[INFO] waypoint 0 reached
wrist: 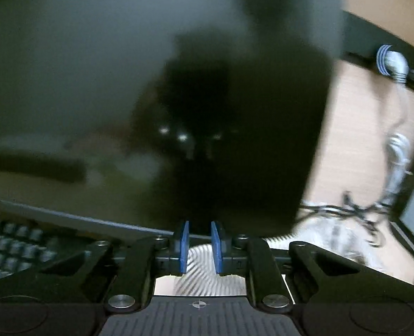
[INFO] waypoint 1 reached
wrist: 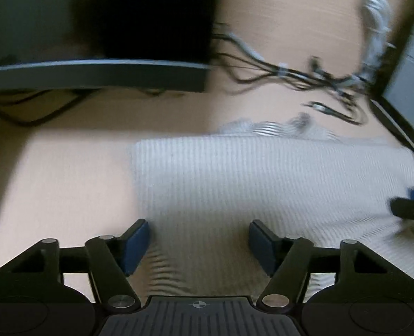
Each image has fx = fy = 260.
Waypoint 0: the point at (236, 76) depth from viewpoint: 19 centimetres.
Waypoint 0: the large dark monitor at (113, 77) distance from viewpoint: 19 centimetres.
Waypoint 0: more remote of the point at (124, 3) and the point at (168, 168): The point at (168, 168).
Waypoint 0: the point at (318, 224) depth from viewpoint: 40 centimetres.
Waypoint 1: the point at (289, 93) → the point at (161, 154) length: 26 centimetres.
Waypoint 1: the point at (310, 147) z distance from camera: 21 centimetres.
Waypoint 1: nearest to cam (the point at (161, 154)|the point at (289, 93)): The point at (161, 154).
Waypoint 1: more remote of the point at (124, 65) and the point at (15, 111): The point at (15, 111).
